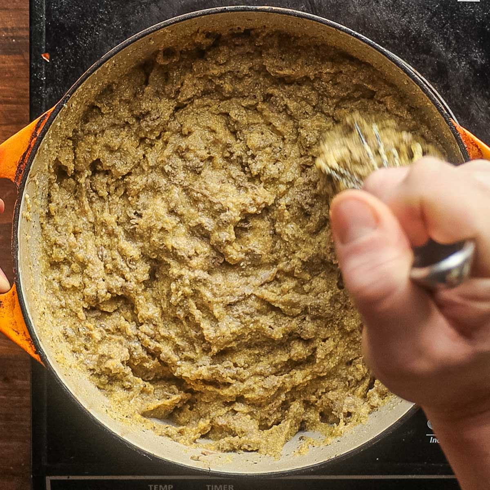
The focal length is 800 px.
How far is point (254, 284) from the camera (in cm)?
50.7
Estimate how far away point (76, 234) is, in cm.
50.0
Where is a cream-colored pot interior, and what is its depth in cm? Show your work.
Position in the image: (38, 197)
Edges: (161, 457), (227, 12)
Size in the image = √((227 − 161)² + (457 − 12)²) = 450 px
Physical size ≈ 26.4 cm
Distance = focal length × physical size ÷ size in the image = 800 × 26.4 ÷ 450 = 46.9 cm
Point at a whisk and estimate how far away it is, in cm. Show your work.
Position in the image: (386, 152)
Edges: (345, 120), (460, 283)
Size in the image = √((460 − 345)² + (283 − 120)²) = 199 px
Physical size ≈ 10.9 cm
Distance = focal length × physical size ÷ size in the image = 800 × 10.9 ÷ 199 = 43.8 cm
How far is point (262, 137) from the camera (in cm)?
50.2
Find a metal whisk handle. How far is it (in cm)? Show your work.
Position in the image: (442, 264)
Edges: (410, 274), (473, 255)
Size in the image = √((473 − 410)² + (274 − 255)²) = 66 px
Physical size ≈ 2.5 cm
Distance = focal length × physical size ÷ size in the image = 800 × 2.5 ÷ 66 = 30.3 cm
